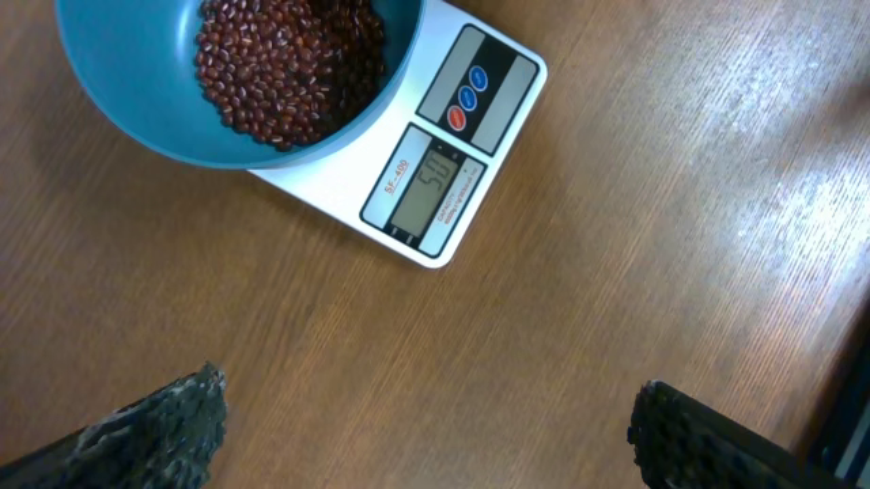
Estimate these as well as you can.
Input: Find the gripper displacement, left-right and up-down in the camera view, that aligns it with the blue TARE button @ <479, 79>. [cm]
Output: 2.7 cm to the right and 4.4 cm up, roughly.
